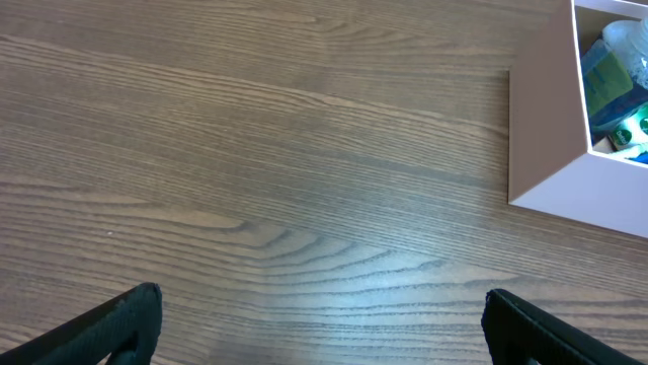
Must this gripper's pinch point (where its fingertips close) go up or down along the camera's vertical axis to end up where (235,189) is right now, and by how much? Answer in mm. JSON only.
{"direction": "up", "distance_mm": 28}

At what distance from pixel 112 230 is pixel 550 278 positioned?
1.293 feet

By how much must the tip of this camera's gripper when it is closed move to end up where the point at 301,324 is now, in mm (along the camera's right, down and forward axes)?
(-18, 81, 171)

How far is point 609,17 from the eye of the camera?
31.9cm

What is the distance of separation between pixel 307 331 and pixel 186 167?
189 millimetres

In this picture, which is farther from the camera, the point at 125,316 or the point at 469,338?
the point at 469,338

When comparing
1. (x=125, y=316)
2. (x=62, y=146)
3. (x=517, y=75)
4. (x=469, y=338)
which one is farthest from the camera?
(x=517, y=75)

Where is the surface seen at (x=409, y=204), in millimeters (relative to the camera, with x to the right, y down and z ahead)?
(81, 20, 317)

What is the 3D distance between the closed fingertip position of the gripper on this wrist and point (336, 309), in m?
0.191

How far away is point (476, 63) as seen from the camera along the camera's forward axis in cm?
40.3

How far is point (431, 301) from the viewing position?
280mm

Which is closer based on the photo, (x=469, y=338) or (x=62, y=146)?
(x=469, y=338)

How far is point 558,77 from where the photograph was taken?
288 mm

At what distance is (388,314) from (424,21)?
0.367 meters

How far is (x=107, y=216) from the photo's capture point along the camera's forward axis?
295mm

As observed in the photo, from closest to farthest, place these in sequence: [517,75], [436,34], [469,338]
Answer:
[469,338] → [517,75] → [436,34]

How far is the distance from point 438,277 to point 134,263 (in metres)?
0.264

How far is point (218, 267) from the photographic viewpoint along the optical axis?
0.282 metres

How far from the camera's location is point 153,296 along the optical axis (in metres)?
0.090

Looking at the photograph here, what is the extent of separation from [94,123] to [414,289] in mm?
355

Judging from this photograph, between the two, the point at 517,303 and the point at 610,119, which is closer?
the point at 517,303

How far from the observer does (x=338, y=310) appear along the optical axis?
27.2 centimetres

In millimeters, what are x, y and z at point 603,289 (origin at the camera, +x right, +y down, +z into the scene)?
(250, 95, 291)

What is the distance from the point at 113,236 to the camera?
288 mm

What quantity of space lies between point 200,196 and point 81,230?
10.6 centimetres

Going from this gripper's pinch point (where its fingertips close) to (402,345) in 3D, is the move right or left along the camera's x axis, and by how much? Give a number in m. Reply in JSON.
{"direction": "right", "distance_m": 0.063}

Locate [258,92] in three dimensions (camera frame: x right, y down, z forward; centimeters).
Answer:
(-7.4, -10.1, 36.5)
